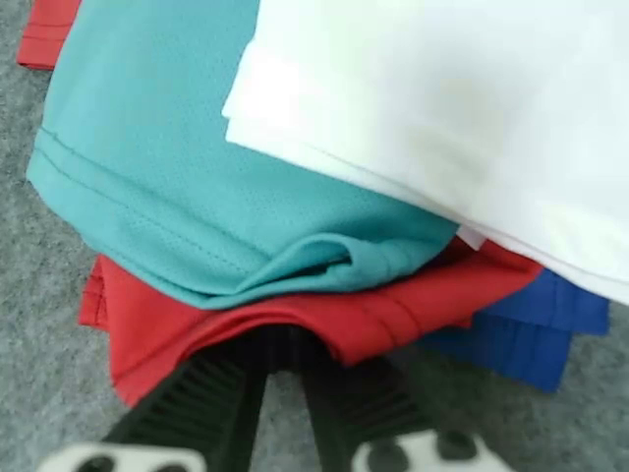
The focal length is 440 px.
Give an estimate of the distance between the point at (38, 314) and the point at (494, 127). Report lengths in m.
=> 0.168
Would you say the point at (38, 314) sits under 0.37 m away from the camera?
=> Yes
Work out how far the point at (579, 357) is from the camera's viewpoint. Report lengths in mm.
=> 139
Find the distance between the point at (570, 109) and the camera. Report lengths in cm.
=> 11.6
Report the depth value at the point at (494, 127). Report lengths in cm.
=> 11.6
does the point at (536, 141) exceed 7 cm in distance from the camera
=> Yes
